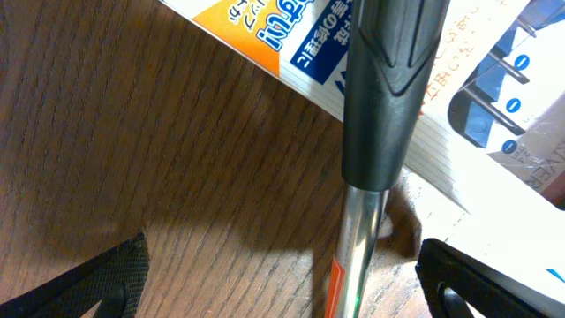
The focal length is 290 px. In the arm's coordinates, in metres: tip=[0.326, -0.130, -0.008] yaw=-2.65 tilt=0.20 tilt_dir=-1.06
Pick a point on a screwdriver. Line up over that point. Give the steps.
Screwdriver: at (373, 54)
Going straight down, the gripper lands at: (279, 253)
Error right in the picture ≈ 0.017 m
Error up in the picture ≈ 0.061 m
Picture right, in the arm's axes = (cos(yaw), sin(yaw)) = (cos(-2.65), sin(-2.65)) = (-0.882, -0.472)
Picture up, in the arm's axes = (-sin(yaw), cos(yaw)) = (0.472, -0.882)
Move = error right × picture right + error up × picture up = 0.017 × (-0.882, -0.472) + 0.061 × (0.472, -0.882) = (0.014, -0.062) m
Goal = tip + move = (0.326, -0.130) + (0.014, -0.062) = (0.340, -0.192) m
Length of the move = √(0.014² + (-0.062)²) = 0.064 m
Lined up before the move (within 0.02 m)? 0.064 ≥ 0.02, so no
